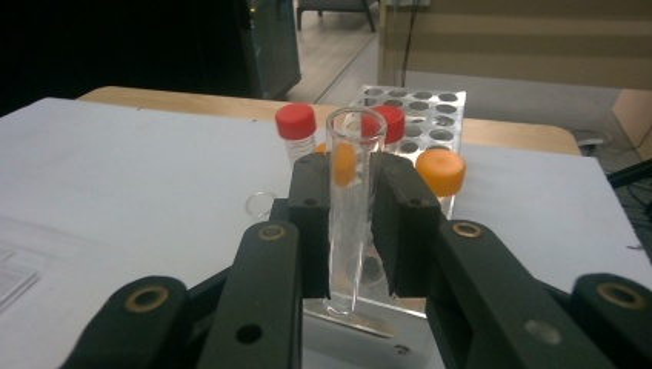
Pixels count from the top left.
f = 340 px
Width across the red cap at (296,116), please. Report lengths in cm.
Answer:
About 2.0cm, judging by the image.
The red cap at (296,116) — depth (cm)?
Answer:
17.3cm.
